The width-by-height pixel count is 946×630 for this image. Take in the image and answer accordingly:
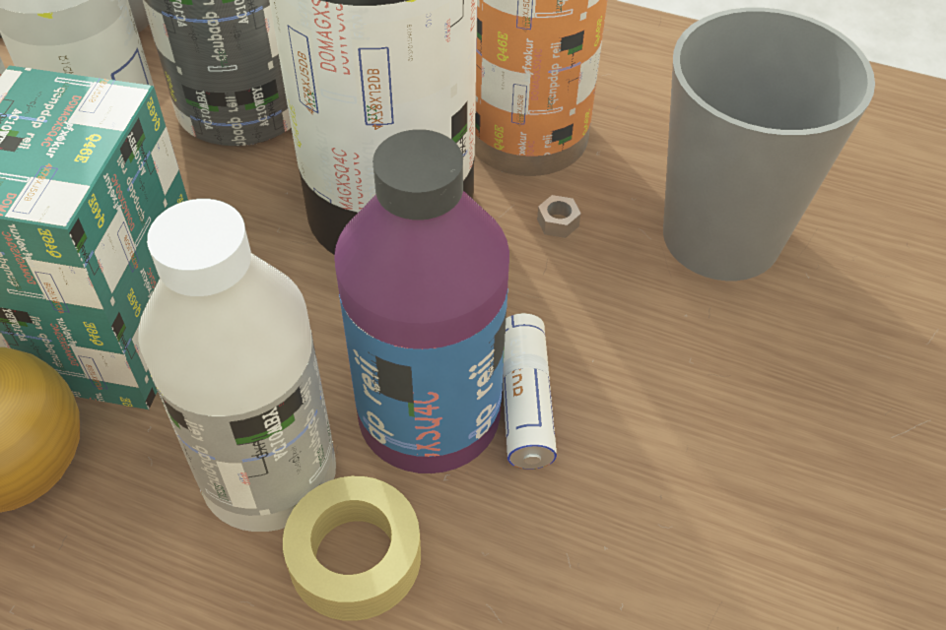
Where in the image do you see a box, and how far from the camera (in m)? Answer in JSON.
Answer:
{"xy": [82, 225], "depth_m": 0.370}

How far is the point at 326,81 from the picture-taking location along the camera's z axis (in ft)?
1.373

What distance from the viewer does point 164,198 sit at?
0.434 m

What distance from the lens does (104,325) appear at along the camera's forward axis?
15.96 inches

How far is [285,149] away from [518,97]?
0.455 feet

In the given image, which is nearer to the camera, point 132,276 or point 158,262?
point 158,262

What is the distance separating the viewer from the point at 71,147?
38.5 centimetres

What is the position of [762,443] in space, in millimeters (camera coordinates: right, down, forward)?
(128, 57, 448)

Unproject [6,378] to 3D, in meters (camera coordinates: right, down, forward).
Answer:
(-0.181, 0.025, 0.393)

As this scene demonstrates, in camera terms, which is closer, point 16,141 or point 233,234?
point 233,234

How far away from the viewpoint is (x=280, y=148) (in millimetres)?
561

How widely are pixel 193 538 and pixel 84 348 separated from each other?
0.301 feet

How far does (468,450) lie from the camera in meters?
0.432

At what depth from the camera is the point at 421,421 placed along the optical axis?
403mm

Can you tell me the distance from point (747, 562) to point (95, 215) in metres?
0.291

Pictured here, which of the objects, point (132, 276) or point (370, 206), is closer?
point (370, 206)

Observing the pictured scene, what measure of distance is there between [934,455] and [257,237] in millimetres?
338

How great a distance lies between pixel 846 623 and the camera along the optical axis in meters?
0.398
